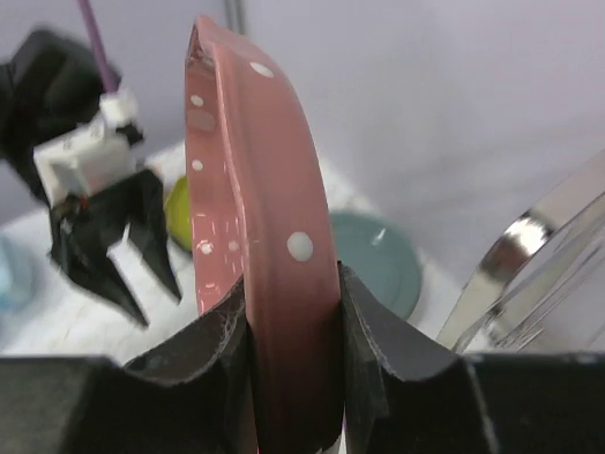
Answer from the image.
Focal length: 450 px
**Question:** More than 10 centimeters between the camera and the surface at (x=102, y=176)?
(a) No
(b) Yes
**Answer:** (b)

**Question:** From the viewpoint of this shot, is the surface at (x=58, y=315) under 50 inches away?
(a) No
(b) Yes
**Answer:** (b)

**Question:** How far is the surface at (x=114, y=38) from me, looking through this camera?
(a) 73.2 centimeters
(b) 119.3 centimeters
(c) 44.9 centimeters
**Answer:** (a)

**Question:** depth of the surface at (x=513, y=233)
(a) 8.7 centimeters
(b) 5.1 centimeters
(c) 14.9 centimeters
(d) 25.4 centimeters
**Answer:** (d)

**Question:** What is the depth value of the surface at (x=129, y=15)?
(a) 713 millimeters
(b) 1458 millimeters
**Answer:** (a)

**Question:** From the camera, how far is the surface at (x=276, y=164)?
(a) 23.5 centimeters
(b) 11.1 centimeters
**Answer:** (b)

